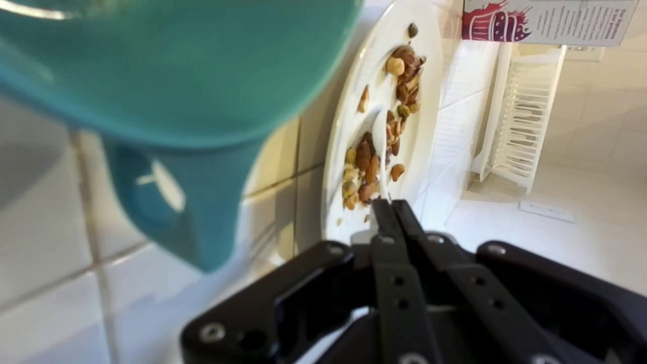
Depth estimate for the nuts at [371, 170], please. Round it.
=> Maybe 27 centimeters.
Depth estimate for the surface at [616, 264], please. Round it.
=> Maybe 68 centimeters.
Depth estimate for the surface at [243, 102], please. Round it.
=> Maybe 8 centimeters.
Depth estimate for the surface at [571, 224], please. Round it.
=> Maybe 82 centimeters.
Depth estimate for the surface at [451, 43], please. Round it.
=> Maybe 45 centimeters.
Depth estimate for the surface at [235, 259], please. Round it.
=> Maybe 18 centimeters.
